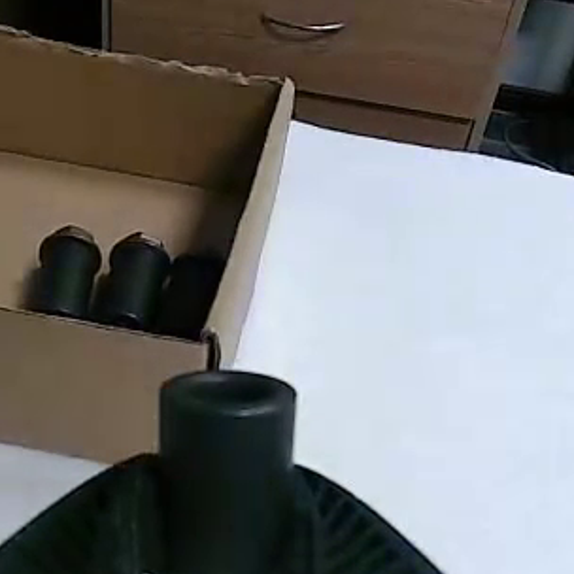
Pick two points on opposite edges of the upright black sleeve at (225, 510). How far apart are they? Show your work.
True span ≈ 1.9 cm
Edge pixels: (164, 507), (291, 514)
Apparent span = √((291 - 164)² + (514 - 507)²) = 127 px
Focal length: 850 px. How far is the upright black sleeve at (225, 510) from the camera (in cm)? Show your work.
Depth = focal length × true span / apparent span = 850 × 1.9 / 127 = 12.7 cm
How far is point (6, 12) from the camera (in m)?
1.584
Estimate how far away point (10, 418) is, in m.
0.242
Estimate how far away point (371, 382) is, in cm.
29.0
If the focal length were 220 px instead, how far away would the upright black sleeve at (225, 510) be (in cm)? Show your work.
Depth = focal length × true span / apparent span = 220 × 1.9 / 127 = 3.3 cm
